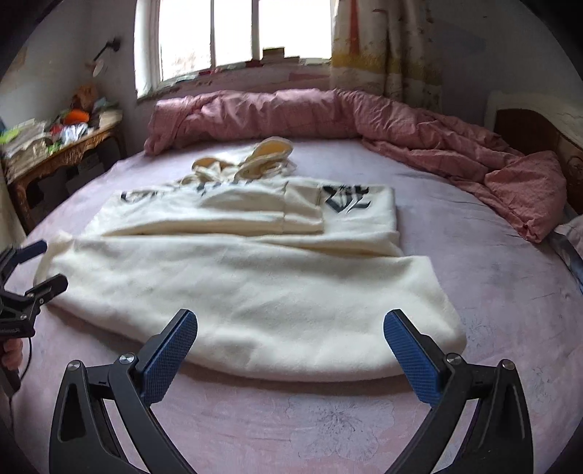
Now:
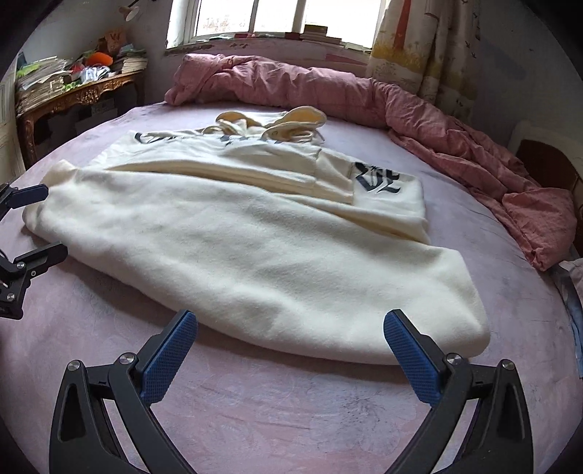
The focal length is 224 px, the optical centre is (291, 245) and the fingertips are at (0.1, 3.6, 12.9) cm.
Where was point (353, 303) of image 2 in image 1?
[321, 329]
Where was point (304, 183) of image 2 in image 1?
[273, 221]
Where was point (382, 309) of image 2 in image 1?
[351, 330]
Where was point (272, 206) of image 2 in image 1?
[243, 253]
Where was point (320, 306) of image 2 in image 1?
[291, 337]
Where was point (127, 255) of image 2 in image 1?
[129, 317]
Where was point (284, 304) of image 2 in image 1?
[258, 340]
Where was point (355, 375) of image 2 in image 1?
[328, 392]
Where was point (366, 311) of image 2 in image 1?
[334, 335]
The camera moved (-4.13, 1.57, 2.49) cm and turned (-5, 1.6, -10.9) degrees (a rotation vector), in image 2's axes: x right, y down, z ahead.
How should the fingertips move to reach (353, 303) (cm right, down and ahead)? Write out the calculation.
In image 1: (321, 329)
Lens distortion: small
Corrected for the turn = (321, 329) rotated by (5, -1.6, 10.9) degrees = (300, 311)
Parallax in x = 300 - 353 = -53 px
Pixels from centre = 300 - 291 = 9 px
Depth = (focal length * move right - pixels from centre * move ahead) / parallax = (224 * (-4.13) - 9 * 2.49) / (-53) = (-925.12 - 22.41) / (-53) = -947.53 / (-53) = 17.9 cm
Right of the camera ~ 5.3 cm
Down from the camera ~ 4.8 cm
Offset = (right, down, depth) - fingertips = (5.3, 4.8, 17.9) - (0.1, 3.6, 12.9) = (5.2, 1.2, 5.0) cm
Is that point where the fingertips would close? no
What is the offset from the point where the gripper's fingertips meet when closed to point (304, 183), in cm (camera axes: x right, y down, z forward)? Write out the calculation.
In image 1: (273, 221)
Lens distortion: small
Corrected for the turn = (273, 221) rotated by (5, -1.6, 10.9) degrees = (273, 197)
Parallax in x = 273 - 304 = -31 px
Pixels from centre = 273 - 291 = -18 px
Depth = (focal length * move right - pixels from centre * move ahead) / parallax = (224 * (-4.13) - (-18) * 2.49) / (-31) = (-925.12 - (-44.82)) / (-31) = -880.3 / (-31) = 28.4 cm
Right of the camera ~ 1.7 cm
Down from the camera ~ -8.1 cm
Offset = (right, down, depth) - fingertips = (1.7, -8.1, 28.4) - (0.1, 3.6, 12.9) = (1.6, -11.7, 15.5) cm
Is that point where the fingertips would close? no
